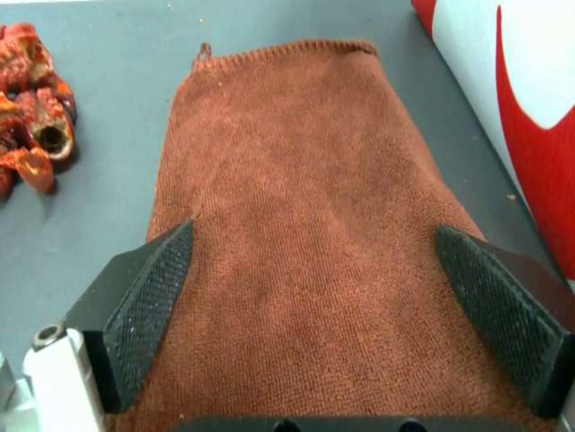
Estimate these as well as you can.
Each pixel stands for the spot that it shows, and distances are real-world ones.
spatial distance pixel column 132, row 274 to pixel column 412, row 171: 11.4 cm
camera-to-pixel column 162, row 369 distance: 9.4 cm
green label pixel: no green label in view
